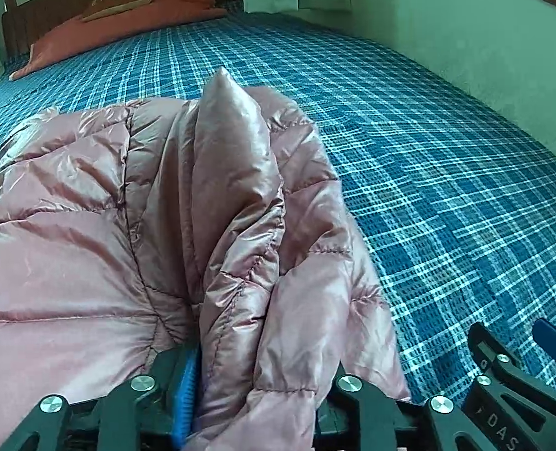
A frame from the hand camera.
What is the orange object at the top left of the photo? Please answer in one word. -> Pillow
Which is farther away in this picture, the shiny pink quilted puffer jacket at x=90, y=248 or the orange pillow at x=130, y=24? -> The orange pillow
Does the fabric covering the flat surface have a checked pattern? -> Yes, the fabric covering the surface has a checked pattern.
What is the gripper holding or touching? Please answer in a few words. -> A shiny pink quilted garment
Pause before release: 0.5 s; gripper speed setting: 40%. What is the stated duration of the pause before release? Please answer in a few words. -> 0.5 s
